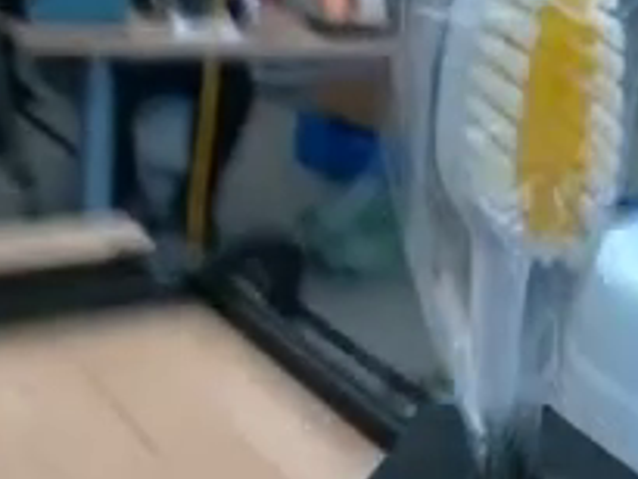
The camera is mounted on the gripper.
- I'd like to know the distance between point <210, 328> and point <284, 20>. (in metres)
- Approx. 2.07 m.
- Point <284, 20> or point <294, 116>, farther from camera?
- Point <294, 116>.
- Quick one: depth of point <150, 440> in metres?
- Approx. 0.57 m.
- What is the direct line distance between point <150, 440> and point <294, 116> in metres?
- Approx. 3.42 m.
